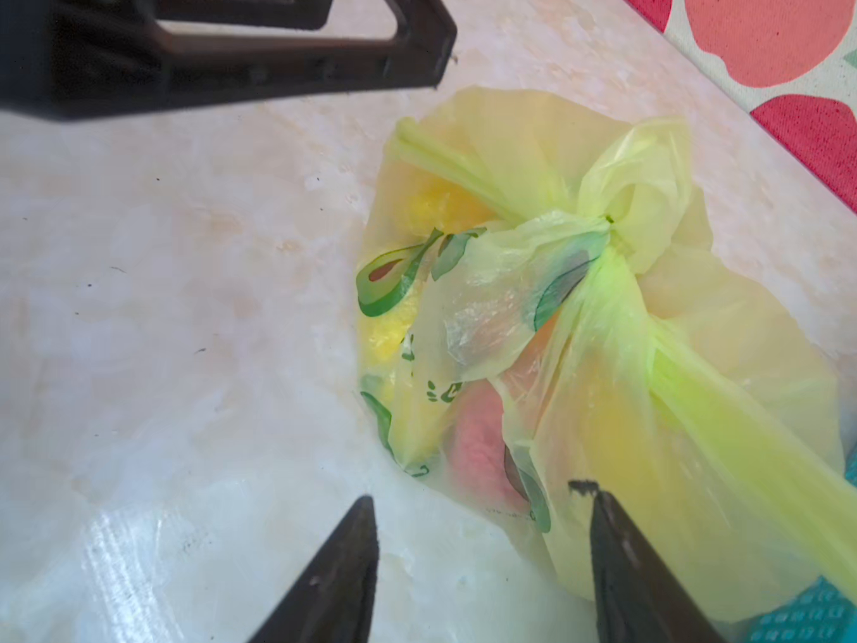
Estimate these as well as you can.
Input: what sideways move puts the gripper in line with the plastic bag near column 525, row 306?
Output: Right by 0.7 inches.
